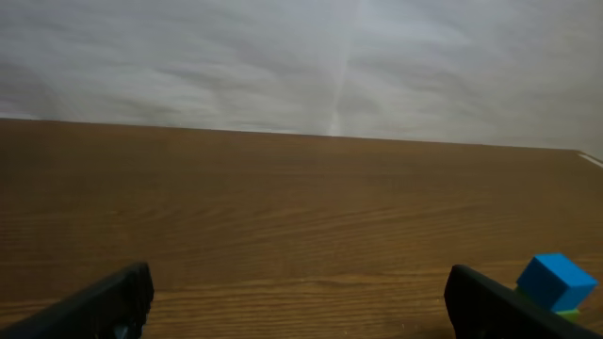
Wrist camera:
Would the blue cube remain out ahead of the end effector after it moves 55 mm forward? Yes
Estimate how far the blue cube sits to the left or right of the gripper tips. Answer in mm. 173 mm to the right
